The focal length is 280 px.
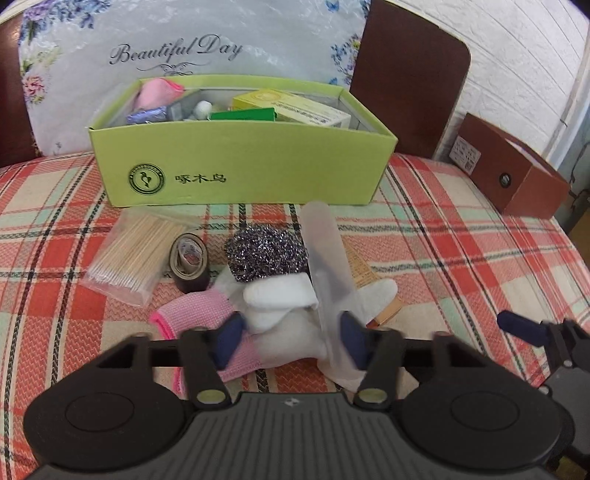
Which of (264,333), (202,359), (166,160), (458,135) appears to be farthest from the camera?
(458,135)

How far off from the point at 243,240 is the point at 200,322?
0.198 ft

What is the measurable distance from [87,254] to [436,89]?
519 millimetres

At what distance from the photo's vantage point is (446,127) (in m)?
0.407

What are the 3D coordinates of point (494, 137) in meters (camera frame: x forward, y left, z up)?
(0.349, -0.353, 0.195)

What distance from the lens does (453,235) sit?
302 millimetres

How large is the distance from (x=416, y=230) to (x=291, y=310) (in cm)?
20.3

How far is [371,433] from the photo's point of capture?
47 millimetres

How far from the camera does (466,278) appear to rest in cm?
26.0

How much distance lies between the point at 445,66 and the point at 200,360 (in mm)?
494

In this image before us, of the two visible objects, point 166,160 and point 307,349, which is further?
point 166,160

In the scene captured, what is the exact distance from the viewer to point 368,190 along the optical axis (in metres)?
0.280

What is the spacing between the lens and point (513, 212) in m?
0.369

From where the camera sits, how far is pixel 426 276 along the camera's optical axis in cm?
25.3

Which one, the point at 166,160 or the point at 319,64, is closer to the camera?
the point at 166,160

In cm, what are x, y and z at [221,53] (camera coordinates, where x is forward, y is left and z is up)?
(26.8, 8.6, 24.4)

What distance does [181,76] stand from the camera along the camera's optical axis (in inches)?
10.86

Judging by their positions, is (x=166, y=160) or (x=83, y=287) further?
(x=166, y=160)

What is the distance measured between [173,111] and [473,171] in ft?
1.607

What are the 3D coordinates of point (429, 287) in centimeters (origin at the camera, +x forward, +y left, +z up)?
(24.5, -13.6, -3.6)

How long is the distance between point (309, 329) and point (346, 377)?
4.2 centimetres

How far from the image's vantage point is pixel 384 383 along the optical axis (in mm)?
65

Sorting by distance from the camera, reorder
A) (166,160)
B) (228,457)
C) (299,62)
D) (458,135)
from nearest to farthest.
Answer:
(228,457)
(166,160)
(299,62)
(458,135)
